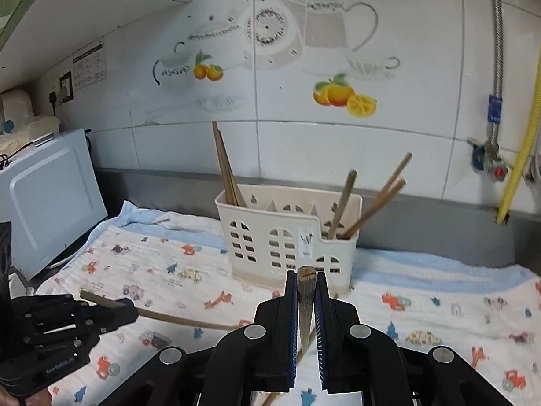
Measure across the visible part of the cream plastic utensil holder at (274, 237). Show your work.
True size ≈ 18.9 cm
Edge pixels: (222, 231), (355, 245)
Size in the image = sqrt((355 - 222)^2 + (245 - 231)^2) = 134 px
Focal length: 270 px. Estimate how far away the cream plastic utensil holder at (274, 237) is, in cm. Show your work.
Depth = focal length * true size / size in the image = 270 * 18.9 / 134 = 38.1 cm
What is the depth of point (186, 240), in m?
0.51
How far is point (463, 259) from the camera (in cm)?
44.2
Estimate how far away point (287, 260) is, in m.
0.38
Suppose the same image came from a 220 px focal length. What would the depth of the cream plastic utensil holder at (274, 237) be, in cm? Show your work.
Depth = focal length * true size / size in the image = 220 * 18.9 / 134 = 31.0 cm
